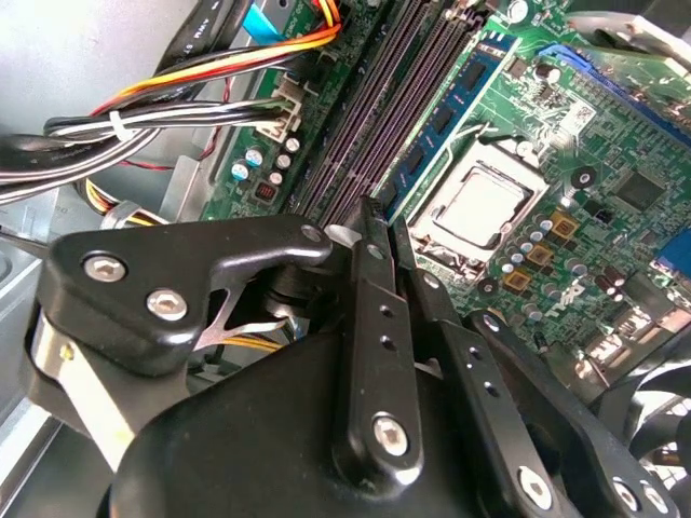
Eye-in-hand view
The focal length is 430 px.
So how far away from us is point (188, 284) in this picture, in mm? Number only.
80
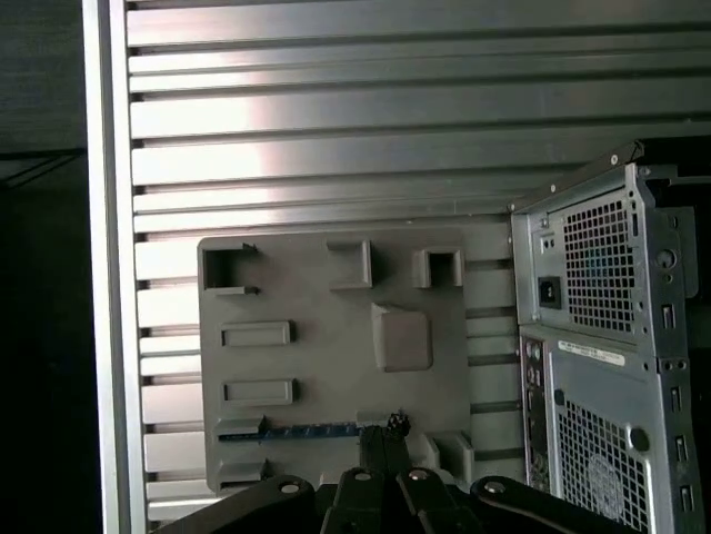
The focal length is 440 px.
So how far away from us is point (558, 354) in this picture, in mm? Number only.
294
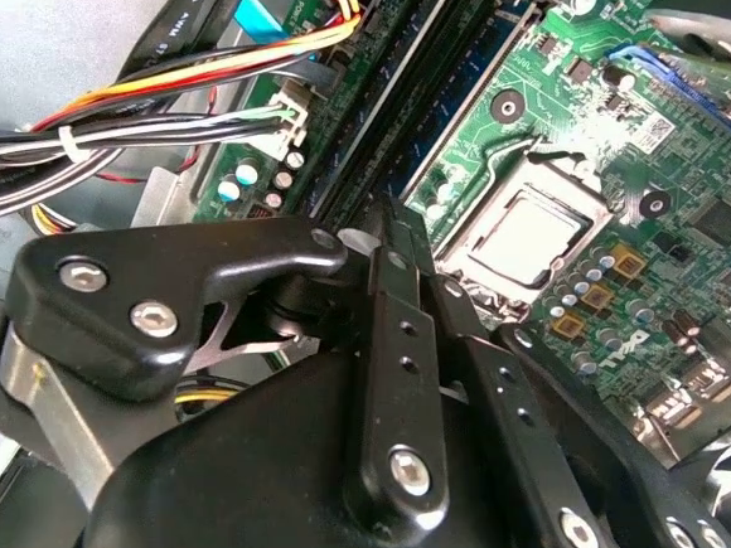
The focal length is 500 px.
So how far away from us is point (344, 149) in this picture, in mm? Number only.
159
